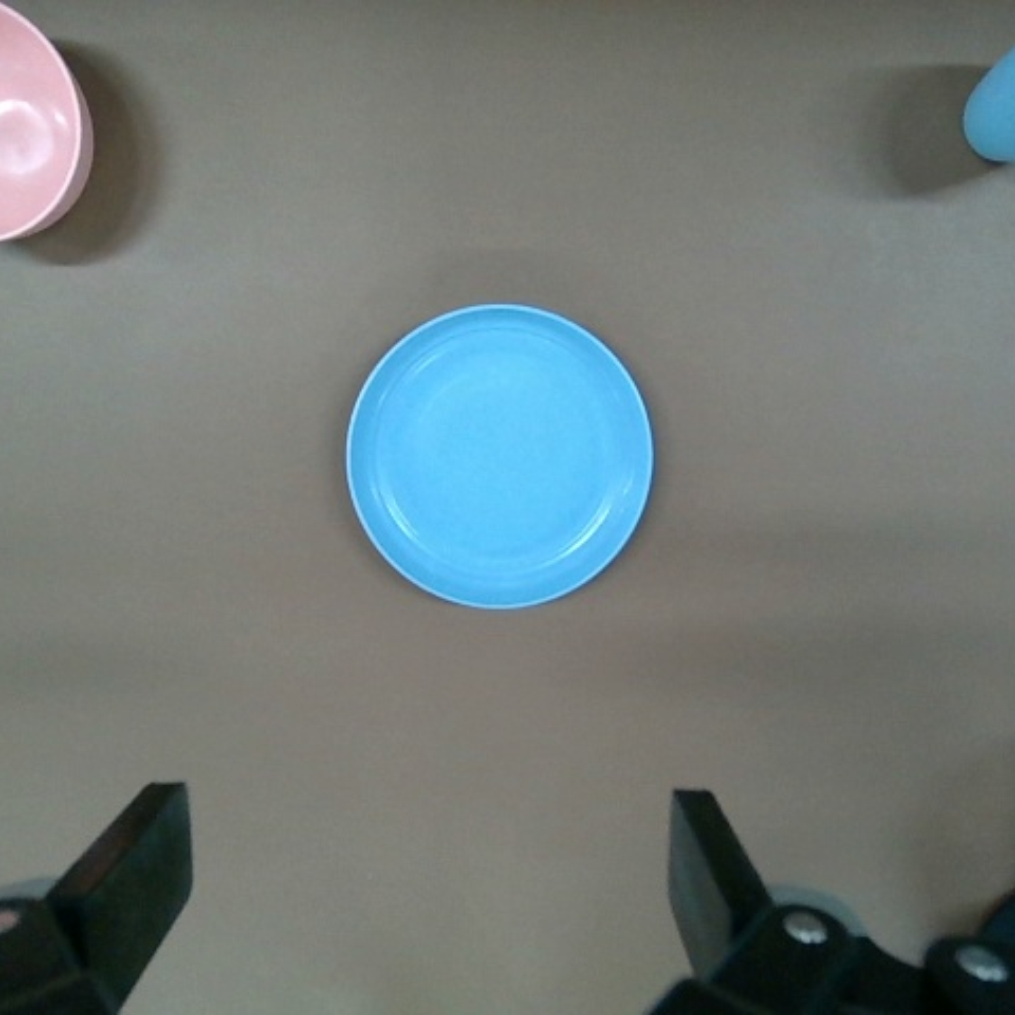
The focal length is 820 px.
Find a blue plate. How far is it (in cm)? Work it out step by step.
Pixel: (500, 455)
Opposite edges: (345, 456), (652, 456)
Apparent span = 652 - 345 = 307 px
Real span: about 20.1 cm
Depth = focal length * real span / apparent span = 820 * 20.1 / 307 = 53.7 cm
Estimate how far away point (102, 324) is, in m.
0.539
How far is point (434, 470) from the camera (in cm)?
54.9
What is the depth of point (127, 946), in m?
0.123
